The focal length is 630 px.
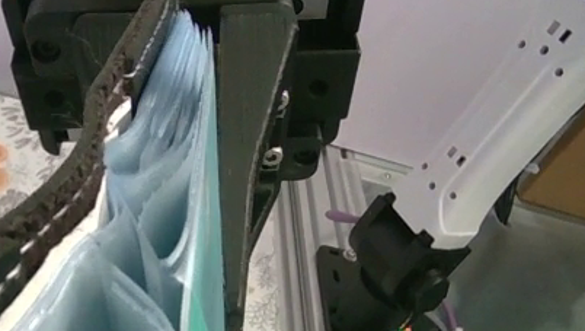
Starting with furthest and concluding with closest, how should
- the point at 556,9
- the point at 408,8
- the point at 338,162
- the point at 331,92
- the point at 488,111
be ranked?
the point at 338,162 → the point at 408,8 → the point at 488,111 → the point at 556,9 → the point at 331,92

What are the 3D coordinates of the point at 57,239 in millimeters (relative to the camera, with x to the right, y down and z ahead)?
(-27, 8, 68)

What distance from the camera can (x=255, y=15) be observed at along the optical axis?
0.166 meters

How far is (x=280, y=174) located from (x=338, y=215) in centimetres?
55.8

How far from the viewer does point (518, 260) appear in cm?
84.0

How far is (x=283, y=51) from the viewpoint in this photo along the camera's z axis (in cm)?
16.1

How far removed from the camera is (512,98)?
1.575ft

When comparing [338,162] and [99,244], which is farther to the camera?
[338,162]

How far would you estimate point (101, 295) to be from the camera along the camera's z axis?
77mm

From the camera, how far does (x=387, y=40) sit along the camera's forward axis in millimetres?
804

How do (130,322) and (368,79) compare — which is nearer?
(130,322)

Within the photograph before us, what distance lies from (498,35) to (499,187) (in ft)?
1.188

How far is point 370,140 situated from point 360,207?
0.420 feet

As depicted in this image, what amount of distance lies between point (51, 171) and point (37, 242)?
608 millimetres

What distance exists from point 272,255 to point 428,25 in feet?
1.116

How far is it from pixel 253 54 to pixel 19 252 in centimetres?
10.5

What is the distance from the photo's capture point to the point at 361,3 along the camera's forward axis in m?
0.194

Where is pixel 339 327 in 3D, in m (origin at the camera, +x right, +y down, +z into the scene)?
(0.044, 0.155, 0.609)

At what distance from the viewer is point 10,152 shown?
2.067ft

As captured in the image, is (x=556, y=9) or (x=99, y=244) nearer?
(x=99, y=244)

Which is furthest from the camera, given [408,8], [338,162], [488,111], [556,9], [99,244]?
[338,162]

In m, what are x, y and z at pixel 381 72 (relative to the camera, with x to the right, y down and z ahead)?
(0.106, -0.114, 0.831)

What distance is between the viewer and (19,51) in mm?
177
